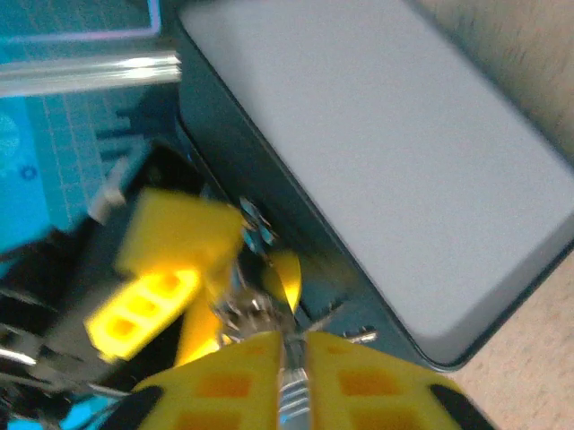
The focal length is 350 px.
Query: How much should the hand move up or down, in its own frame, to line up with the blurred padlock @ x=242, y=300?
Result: 0.2 centimetres up.
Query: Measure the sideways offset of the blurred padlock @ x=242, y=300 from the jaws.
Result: 1.5 centimetres to the left.
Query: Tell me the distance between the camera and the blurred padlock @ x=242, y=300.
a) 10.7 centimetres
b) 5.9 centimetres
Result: a
